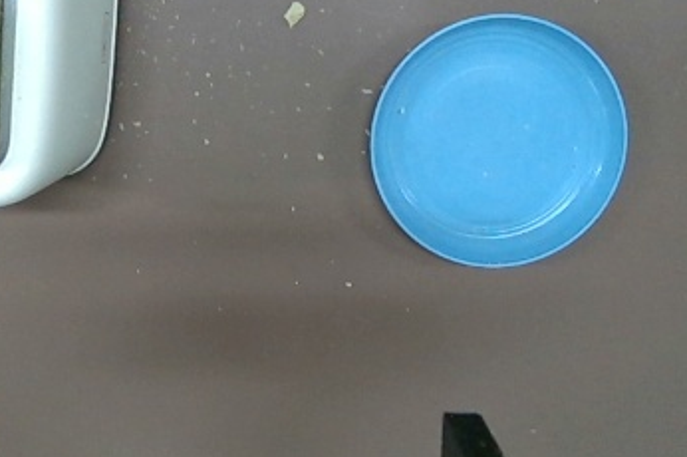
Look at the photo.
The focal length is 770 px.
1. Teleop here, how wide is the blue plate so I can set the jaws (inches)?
About 7.8 inches.
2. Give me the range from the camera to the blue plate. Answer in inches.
Maybe 24.0 inches.
